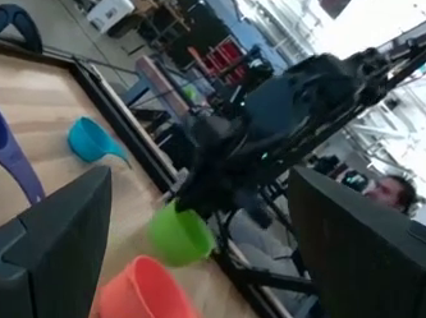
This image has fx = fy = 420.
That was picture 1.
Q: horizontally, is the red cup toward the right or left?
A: Left.
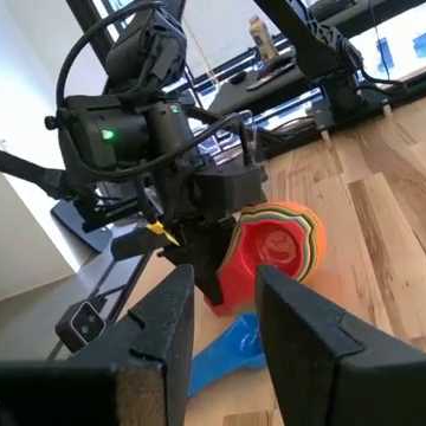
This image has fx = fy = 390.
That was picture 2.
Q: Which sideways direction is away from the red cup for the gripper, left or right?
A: Left.
